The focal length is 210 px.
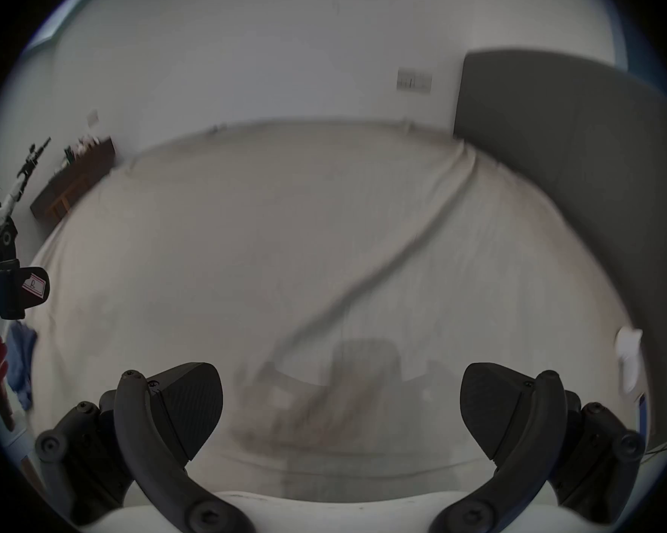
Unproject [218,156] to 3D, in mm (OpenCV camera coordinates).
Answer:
(-279, -265, 426)

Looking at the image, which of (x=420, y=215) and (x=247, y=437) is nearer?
(x=247, y=437)

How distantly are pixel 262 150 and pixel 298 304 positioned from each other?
409 mm

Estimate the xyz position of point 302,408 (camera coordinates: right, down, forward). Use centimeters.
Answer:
(-2.0, 8.8, 11.3)

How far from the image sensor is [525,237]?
228 mm

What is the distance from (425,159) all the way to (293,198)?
1.011ft

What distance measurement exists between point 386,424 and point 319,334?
77mm

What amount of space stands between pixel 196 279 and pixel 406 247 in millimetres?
213

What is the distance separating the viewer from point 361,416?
10.9cm

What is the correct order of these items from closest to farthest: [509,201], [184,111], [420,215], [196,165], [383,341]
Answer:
[383,341] → [420,215] → [509,201] → [196,165] → [184,111]

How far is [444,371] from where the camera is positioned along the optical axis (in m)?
0.12

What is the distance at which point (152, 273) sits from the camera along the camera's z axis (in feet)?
0.61

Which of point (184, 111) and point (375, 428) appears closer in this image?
point (375, 428)

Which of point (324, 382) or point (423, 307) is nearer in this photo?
point (324, 382)

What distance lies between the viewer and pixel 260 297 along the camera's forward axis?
0.17m

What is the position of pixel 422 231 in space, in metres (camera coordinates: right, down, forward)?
(0.100, -0.040, 0.228)

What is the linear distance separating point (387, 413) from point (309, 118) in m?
0.88

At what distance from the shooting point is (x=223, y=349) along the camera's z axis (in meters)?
0.14

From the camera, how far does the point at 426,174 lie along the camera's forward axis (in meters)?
0.34

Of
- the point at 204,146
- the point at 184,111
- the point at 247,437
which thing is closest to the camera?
the point at 247,437

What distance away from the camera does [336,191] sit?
0.29m

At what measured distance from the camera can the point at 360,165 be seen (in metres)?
0.35

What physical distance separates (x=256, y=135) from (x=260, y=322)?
1.937 ft
